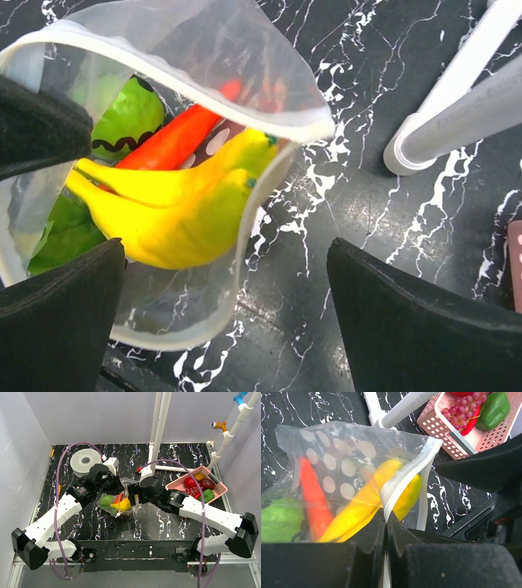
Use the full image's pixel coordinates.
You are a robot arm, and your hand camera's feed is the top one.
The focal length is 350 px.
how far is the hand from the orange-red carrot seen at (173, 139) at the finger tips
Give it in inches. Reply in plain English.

Straight-line range from the fingertips to the orange-red carrot seen at (173, 139): 6.2 inches.

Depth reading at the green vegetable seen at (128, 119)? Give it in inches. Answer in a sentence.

The camera sees the green vegetable seen at (128, 119) at a depth of 11.3 inches.

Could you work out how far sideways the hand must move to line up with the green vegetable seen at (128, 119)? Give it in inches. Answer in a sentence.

The lateral shift required before the jaws line up with the green vegetable seen at (128, 119) is 3.1 inches to the left.

